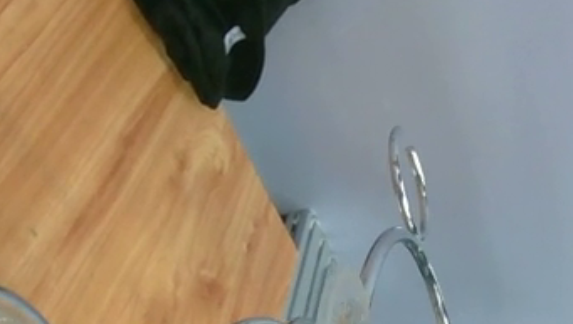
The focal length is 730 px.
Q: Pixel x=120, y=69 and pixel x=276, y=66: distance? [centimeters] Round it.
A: The 3D distance between pixel x=120, y=69 and pixel x=276, y=66 comes to 22 centimeters.
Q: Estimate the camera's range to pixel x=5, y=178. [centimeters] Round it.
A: From the viewpoint of this photo, pixel x=5, y=178 is 42 centimeters away.
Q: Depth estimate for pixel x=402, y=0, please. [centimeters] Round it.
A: Pixel x=402, y=0 has a depth from the camera of 67 centimeters.
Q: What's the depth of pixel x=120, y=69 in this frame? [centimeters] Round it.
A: The estimated depth of pixel x=120, y=69 from the camera is 54 centimeters.
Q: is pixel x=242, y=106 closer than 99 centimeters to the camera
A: Yes
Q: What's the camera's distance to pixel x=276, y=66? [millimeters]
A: The z-distance from the camera to pixel x=276, y=66 is 733 millimeters.
